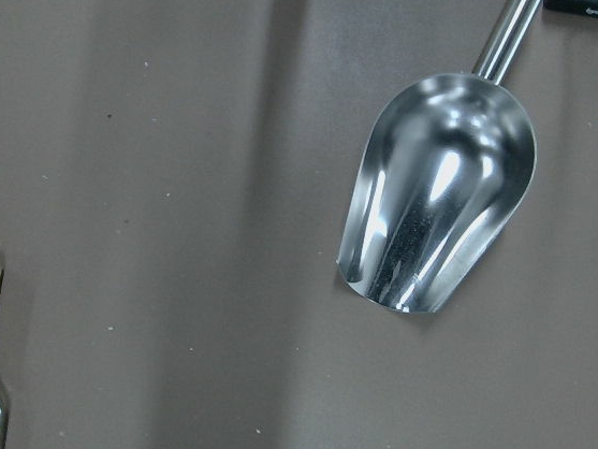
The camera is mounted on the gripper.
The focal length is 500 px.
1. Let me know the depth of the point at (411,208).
11.7 inches
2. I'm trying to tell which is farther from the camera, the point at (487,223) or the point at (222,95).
the point at (222,95)
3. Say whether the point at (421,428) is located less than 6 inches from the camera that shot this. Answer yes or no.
no
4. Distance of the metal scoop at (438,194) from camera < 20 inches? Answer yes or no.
yes
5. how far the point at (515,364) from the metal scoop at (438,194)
4.7 inches
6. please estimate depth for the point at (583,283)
12.1 inches
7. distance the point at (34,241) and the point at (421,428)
11.0 inches
